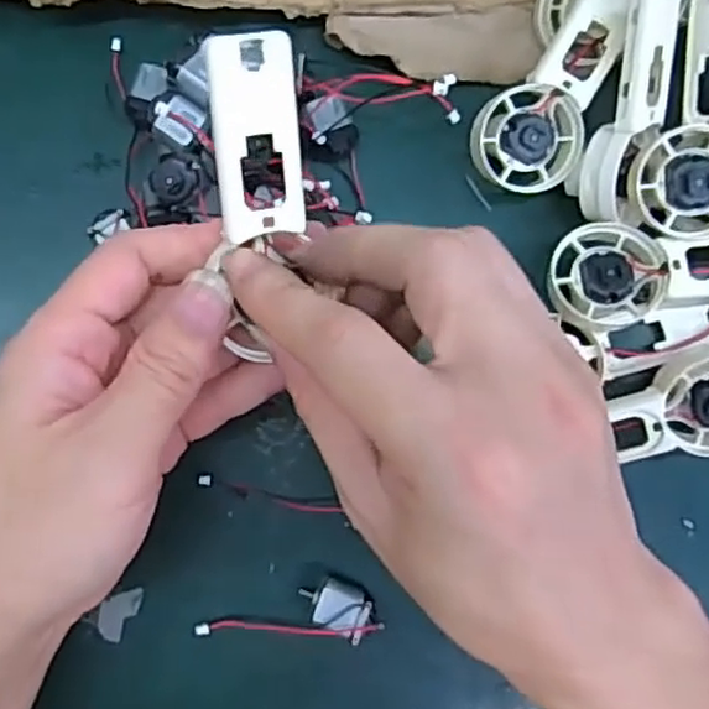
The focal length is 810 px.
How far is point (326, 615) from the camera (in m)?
0.303
